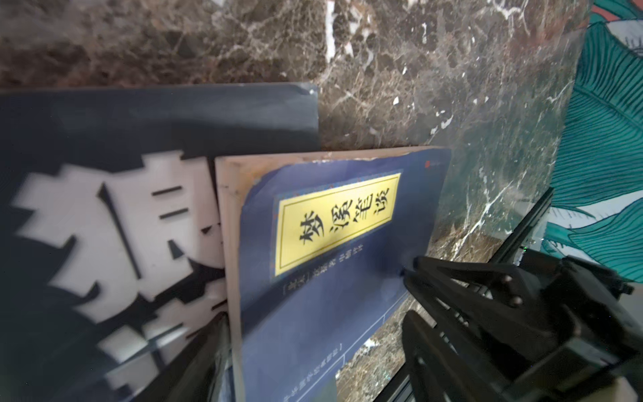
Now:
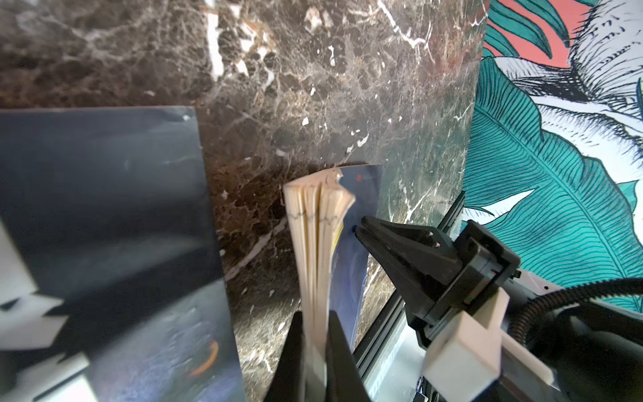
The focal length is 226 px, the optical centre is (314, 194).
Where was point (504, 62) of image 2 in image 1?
[622, 27]
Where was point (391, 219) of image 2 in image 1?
[468, 211]
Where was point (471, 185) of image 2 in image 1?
[563, 181]
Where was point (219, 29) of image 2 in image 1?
[334, 14]
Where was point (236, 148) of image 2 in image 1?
[339, 125]
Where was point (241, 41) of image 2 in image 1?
[350, 24]
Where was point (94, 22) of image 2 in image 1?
[253, 16]
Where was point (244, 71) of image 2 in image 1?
[350, 53]
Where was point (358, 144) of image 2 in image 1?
[441, 125]
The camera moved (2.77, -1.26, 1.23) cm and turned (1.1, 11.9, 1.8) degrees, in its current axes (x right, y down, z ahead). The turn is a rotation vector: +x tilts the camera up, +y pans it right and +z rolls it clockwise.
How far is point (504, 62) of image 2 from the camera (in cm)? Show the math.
Same point in image 1: (622, 27)
Lens distortion: small, but non-square pixels can throw off triangulation
Depth by eye ≈ 57.6 cm
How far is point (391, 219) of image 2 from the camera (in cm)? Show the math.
Same point in image 1: (468, 211)
Lens distortion: small
Without the rotation = (468, 211) rotated by (-1.1, -11.9, -1.8) degrees = (408, 210)
Shift in x = 408 - 391 = 17 px
Pixels from centre = 408 - 314 = 94 px
Depth = (focal length · move right - pixels from centre · move ahead) / shift = (226 · 2.77 - 94 · 1.23) / 17 = (626.02 - 115.62) / 17 = 510.4 / 17 = 30.0 cm
